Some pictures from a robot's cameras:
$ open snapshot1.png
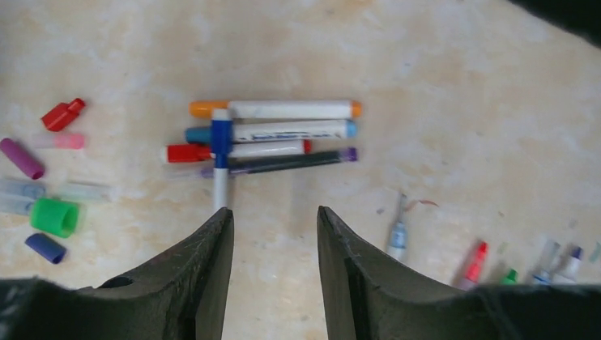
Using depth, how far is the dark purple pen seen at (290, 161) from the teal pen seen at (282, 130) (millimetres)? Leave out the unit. 22
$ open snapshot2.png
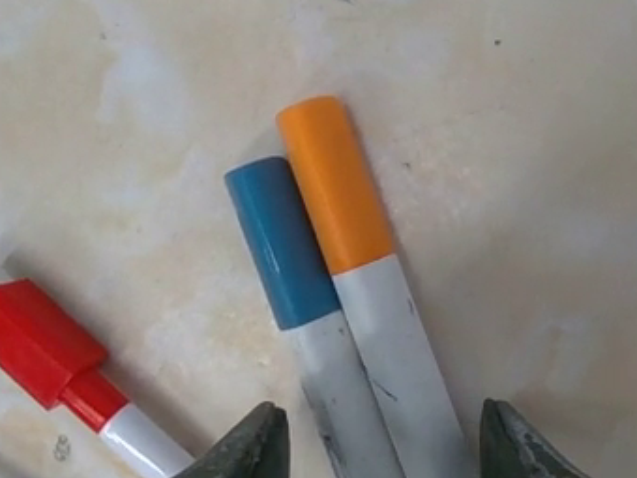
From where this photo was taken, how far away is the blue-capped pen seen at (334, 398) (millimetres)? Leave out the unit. 148
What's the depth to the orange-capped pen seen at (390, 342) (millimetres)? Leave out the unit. 145
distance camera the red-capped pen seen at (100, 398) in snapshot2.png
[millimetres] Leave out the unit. 161
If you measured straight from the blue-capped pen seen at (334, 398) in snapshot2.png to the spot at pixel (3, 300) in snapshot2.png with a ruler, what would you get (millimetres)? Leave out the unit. 66
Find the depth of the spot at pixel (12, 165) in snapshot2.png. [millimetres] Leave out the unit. 171
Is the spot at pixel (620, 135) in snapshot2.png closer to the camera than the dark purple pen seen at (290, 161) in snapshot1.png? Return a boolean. True
